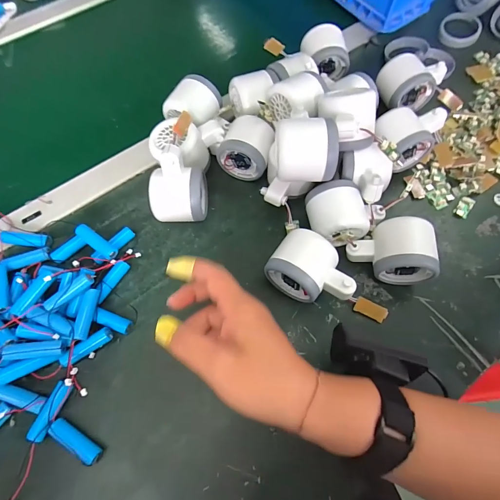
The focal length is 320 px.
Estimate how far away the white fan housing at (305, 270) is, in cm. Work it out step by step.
Edges: (278, 246), (349, 299)
Real span: about 9.0 cm
Span in the image = sqrt((349 - 278)^2 + (299 - 246)^2) = 89 px
Depth = focal length * real span / span in the image = 320 * 9.0 / 89 = 32.4 cm
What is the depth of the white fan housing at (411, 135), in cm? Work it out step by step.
Edges: (375, 124), (444, 124)
Real span: about 8.3 cm
Span in the image = 444 - 375 = 69 px
Depth = focal length * real span / span in the image = 320 * 8.3 / 69 = 38.5 cm
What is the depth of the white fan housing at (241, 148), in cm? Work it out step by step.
Edges: (262, 119), (231, 176)
Real span: about 7.8 cm
Span in the image = sqrt((262 - 231)^2 + (176 - 119)^2) = 65 px
Depth = focal length * real span / span in the image = 320 * 7.8 / 65 = 38.4 cm
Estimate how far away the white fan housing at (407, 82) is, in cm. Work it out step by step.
Edges: (375, 79), (443, 79)
Real span: about 8.9 cm
Span in the image = 443 - 375 = 68 px
Depth = focal length * real span / span in the image = 320 * 8.9 / 68 = 41.9 cm
